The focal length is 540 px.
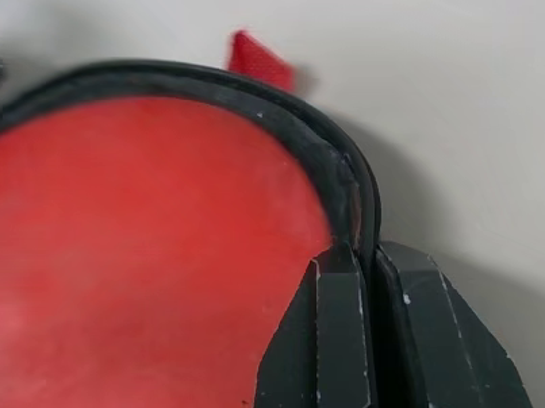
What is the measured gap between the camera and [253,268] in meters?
0.109

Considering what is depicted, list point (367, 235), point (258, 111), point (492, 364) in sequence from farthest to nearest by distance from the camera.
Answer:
point (258, 111), point (367, 235), point (492, 364)

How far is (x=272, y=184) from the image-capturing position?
11.6 centimetres

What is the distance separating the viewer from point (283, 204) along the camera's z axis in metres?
0.113

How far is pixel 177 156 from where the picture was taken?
0.130 m

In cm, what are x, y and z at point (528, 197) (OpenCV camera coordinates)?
(5.6, -0.1, 11.4)

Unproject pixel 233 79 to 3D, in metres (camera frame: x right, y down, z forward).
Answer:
(-0.010, -0.032, 0.138)

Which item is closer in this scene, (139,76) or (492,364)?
(492,364)

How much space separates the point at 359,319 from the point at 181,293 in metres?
0.053

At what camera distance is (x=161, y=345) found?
0.109 metres

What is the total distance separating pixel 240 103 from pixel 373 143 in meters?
0.035

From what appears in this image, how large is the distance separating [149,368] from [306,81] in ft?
0.299

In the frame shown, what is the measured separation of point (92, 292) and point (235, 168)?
43 millimetres

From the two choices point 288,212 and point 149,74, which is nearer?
point 288,212

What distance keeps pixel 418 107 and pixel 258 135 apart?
0.044 metres

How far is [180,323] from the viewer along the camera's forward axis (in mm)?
110

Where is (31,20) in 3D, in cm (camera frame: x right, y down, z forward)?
(-10.0, -7.7, 22.7)

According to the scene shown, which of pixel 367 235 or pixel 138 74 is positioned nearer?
pixel 367 235

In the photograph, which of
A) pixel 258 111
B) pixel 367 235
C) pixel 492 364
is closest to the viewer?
pixel 492 364

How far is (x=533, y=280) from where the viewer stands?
10.4cm

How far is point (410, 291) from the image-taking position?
7.4 centimetres

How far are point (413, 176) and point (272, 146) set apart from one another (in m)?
0.035

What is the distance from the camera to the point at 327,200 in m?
0.111
